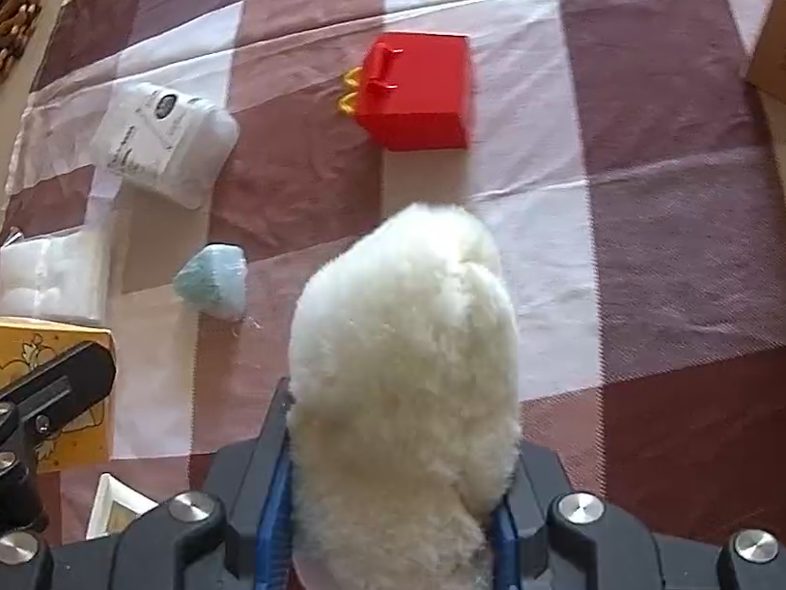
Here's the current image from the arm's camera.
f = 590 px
Please report the distance between the lens and the fluffy white pouch seen at (x=403, y=343). Answer: 8.3 cm.
Please report the distance between the lens and the red box seen at (x=413, y=76). Answer: 28.4 cm.
Does the red box seen at (x=413, y=76) measure less than 3 cm from side to side? True or false? Answer: false
